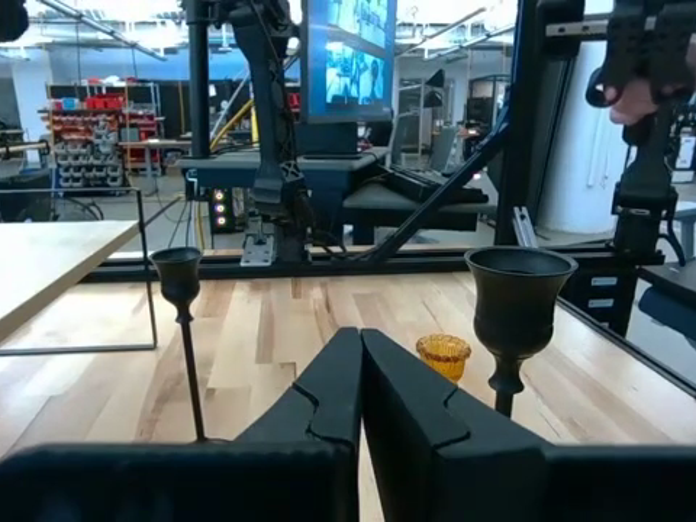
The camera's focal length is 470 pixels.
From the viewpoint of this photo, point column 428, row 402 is 2.8 inches away.
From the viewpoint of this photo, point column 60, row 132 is 127.4 inches away.
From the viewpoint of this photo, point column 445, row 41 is 140.9 inches away.
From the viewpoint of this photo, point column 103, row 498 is 1.4 inches away.
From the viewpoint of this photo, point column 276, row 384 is 17.9 inches away.
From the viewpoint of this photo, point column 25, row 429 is 14.5 inches away.
